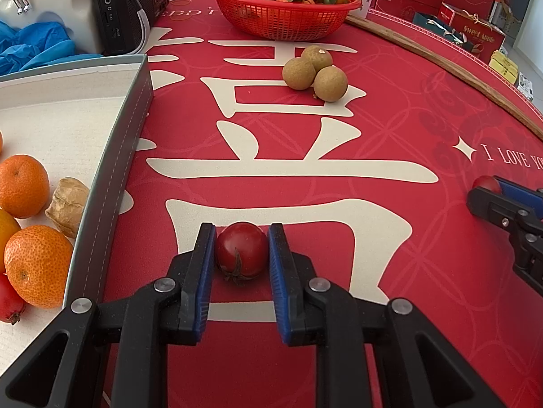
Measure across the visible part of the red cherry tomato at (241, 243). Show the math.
True span ≈ 2.4 cm
Edge pixels: (241, 221), (241, 279)
Span in the image = 279 - 221 = 58 px
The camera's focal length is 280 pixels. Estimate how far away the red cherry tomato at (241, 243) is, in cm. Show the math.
Distance from the camera = focal length · true span / span in the image = 280 · 2.4 / 58 = 11.6 cm
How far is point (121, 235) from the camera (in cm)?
12.8
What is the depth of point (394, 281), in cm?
11.1
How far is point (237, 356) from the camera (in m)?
0.094
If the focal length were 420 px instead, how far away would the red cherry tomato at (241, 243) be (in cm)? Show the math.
Distance from the camera = focal length · true span / span in the image = 420 · 2.4 / 58 = 17.4 cm
